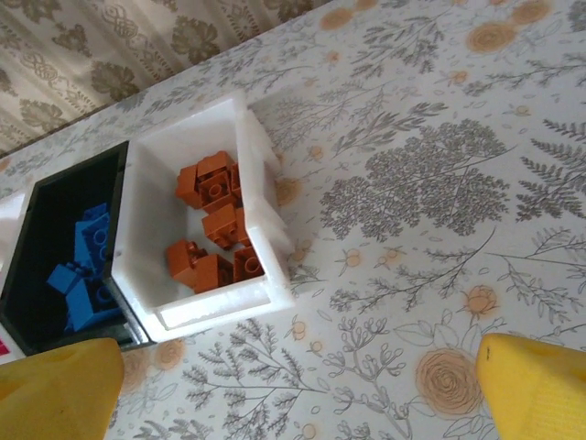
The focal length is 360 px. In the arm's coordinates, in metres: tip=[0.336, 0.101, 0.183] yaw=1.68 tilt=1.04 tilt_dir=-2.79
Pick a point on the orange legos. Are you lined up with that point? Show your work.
Orange legos: at (215, 230)
Going straight down, the gripper lands at: (401, 403)
Gap right in the picture ≈ -0.124 m
Gap up in the picture ≈ 0.134 m
Picture right, in the arm's axes = (cos(yaw), sin(yaw)) = (cos(1.68), sin(1.68)) = (-0.109, 0.994)
Picture up, in the arm's axes = (-sin(yaw), cos(yaw)) = (-0.994, -0.109)
Move = gap right × picture right + gap up × picture up = -0.124 × (-0.109, 0.994) + 0.134 × (-0.994, -0.109) = (-0.120, -0.138) m
New position = tip + move = (0.336, 0.101) + (-0.120, -0.138) = (0.216, -0.037) m
Distance to move = √((-0.120)² + (-0.138)²) = 0.183 m
Lined up (within 0.02 m)? 0.183 ≥ 0.02, so no
